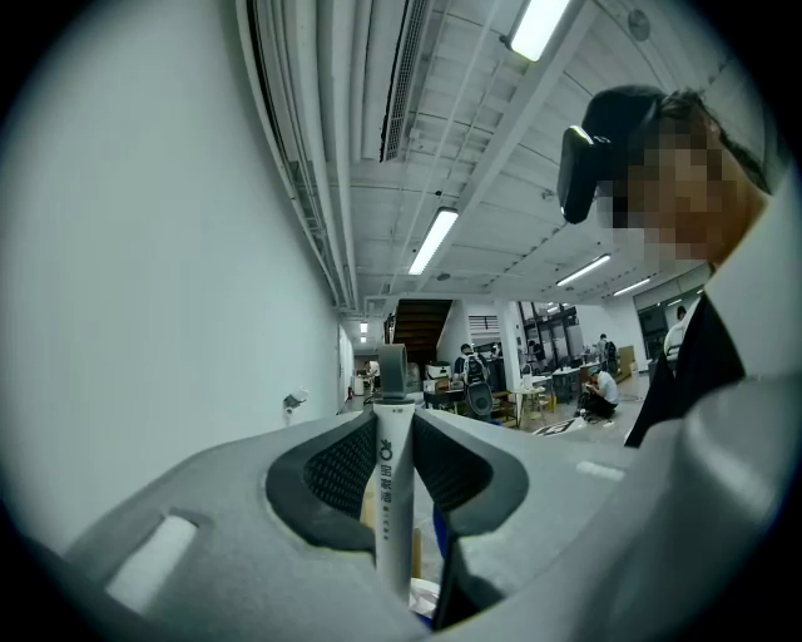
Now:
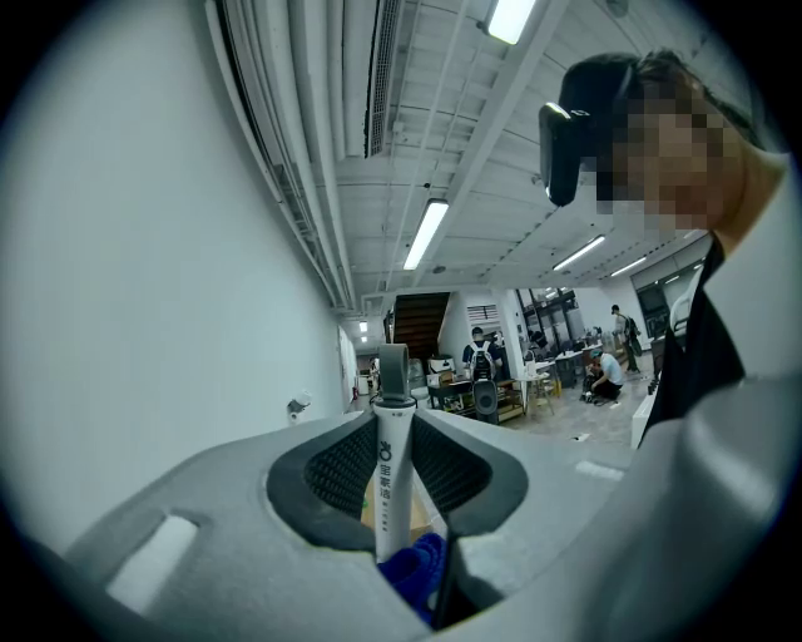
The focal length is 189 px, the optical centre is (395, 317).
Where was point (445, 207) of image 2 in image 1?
[454, 216]
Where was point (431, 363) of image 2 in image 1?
[429, 368]
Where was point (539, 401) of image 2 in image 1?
[533, 415]
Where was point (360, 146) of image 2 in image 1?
[376, 149]
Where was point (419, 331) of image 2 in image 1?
[418, 336]
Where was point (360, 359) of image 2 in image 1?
[357, 359]
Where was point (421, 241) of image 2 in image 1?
[428, 247]
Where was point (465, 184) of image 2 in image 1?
[476, 195]
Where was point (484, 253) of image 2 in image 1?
[489, 264]
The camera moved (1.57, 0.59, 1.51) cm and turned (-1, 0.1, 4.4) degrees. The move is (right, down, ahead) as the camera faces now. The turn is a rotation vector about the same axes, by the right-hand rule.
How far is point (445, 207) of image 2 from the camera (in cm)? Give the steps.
In image 1: (454, 216)
Lens distortion: too large to triangulate
Estimated depth ≈ 153.1 cm
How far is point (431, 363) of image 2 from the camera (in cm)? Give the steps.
In image 1: (429, 368)
Lens distortion: small
Without the rotation = (429, 368) rotated by (1, -0.1, -4.4) degrees = (432, 362)
Parallax in x = 432 - 431 = 1 px, too small to triangulate
Estimated depth ≈ 429.3 cm
